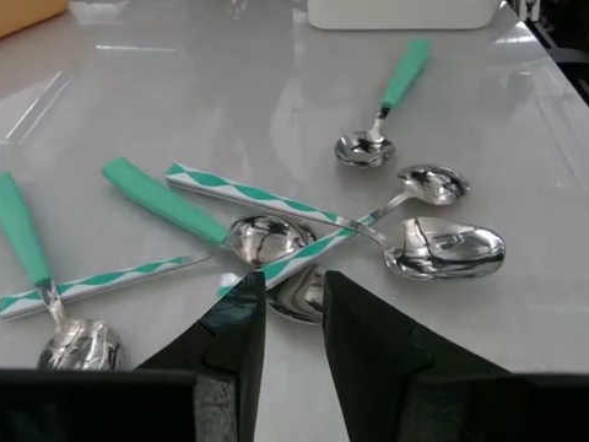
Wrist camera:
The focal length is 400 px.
<question>Would the gripper still be short of the striped teal handle at 185,177 after advancing 20 cm in the direction it points? (Y/N)</question>
<answer>N</answer>
<question>In the gripper's camera frame: up or down to point at the shiny spoon at 82,348?</question>
<answer>Shift down, then it points at the shiny spoon at 82,348.</answer>
<question>Figure out whether the striped teal handle at 185,177 lies left or right of the hand.</question>
<answer>Should be left.</answer>
<question>Would you need to slide right to line up with the shiny spoon at 82,348? (Y/N)</question>
<answer>N</answer>
